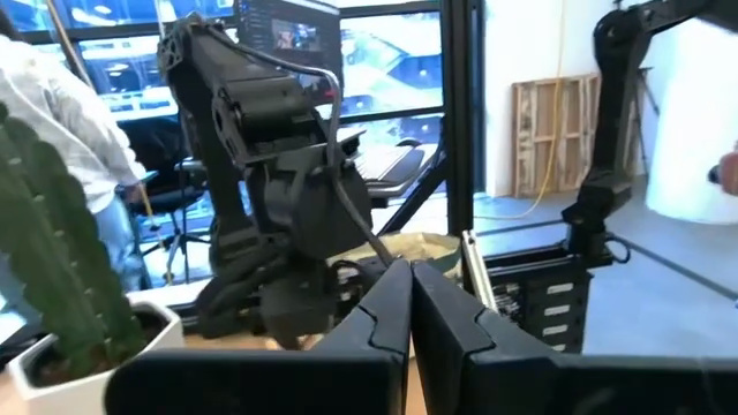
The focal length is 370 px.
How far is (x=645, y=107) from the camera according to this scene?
123.17 inches

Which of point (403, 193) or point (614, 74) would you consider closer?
point (614, 74)

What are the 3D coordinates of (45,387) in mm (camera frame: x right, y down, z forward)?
(-277, 150, 313)

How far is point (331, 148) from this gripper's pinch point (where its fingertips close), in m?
0.163

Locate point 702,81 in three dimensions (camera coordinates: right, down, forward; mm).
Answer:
(2116, -834, 2368)

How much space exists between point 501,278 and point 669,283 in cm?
188.0

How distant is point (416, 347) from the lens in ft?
0.303

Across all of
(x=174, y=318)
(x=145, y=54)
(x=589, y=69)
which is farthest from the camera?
(x=589, y=69)

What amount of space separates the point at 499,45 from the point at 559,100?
68.6 cm

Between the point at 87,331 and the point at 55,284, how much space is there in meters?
0.054

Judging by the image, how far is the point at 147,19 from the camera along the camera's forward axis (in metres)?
2.638

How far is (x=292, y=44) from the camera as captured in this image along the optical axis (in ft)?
3.971

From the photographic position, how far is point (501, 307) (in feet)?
2.165

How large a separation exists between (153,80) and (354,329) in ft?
10.819

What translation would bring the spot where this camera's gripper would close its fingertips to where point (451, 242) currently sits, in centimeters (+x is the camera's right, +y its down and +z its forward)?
(9.7, 2.3, 39.6)

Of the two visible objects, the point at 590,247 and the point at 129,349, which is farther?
the point at 590,247

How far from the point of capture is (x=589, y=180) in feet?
2.051

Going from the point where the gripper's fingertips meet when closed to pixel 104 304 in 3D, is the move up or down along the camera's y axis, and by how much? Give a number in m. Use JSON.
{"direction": "down", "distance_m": 0.070}

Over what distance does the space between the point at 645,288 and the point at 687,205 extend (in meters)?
1.134

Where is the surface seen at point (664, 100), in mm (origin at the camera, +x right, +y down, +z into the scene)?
(2129, -805, 2690)

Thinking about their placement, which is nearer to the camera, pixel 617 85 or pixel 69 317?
pixel 69 317

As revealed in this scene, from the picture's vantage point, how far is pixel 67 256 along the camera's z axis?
32.1cm

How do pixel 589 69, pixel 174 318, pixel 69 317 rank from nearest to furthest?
pixel 69 317 → pixel 174 318 → pixel 589 69

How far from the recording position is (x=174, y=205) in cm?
258.2

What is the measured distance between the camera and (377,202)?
100.3cm

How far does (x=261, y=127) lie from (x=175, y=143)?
2.545 meters

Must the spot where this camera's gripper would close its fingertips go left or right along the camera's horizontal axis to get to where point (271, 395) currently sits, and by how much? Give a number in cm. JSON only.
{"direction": "left", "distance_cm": 2.0}
